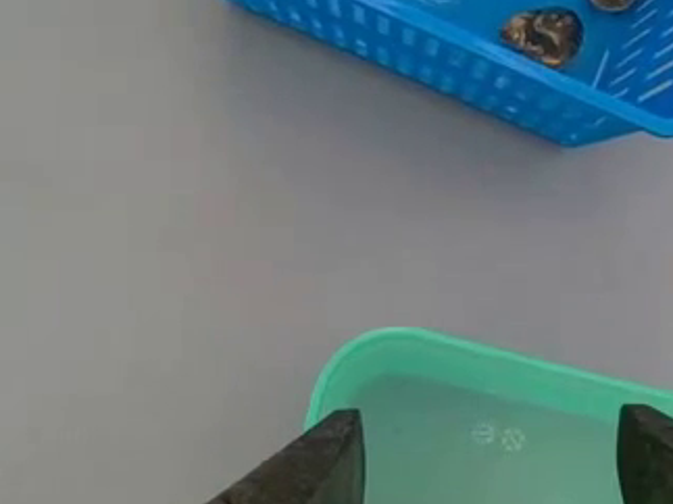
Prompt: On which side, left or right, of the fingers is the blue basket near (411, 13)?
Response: Left.

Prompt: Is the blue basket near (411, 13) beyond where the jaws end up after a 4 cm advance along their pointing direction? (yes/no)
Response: Yes.

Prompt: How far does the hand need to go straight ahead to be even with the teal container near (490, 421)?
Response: 0.10 m.

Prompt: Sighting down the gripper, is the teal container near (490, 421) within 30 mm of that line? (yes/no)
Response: No.

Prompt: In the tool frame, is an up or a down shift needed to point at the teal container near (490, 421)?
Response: Down.

